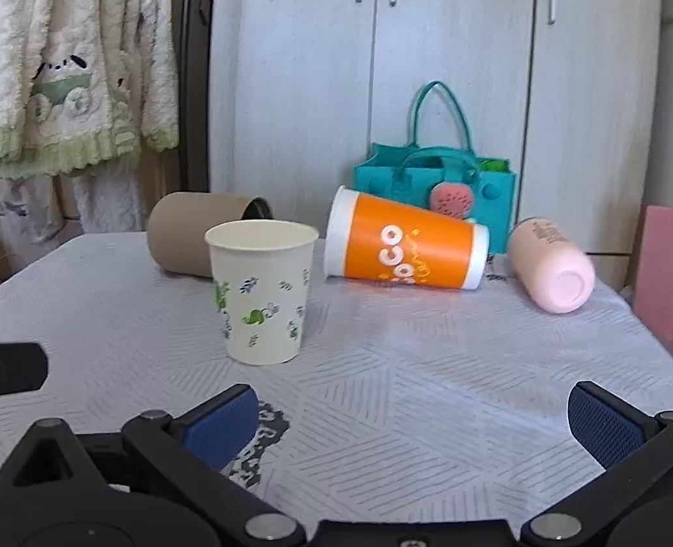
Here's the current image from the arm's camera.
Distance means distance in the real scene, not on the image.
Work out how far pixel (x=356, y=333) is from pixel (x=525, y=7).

92.2 cm

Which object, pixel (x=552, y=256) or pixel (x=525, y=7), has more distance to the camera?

pixel (x=525, y=7)

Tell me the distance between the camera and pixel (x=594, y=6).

87.2 cm

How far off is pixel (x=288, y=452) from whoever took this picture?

23.1 cm

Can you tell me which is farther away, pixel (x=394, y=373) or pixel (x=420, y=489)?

pixel (x=394, y=373)

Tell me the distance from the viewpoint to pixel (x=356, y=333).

34.3 cm

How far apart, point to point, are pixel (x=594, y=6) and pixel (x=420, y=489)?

112.5 cm

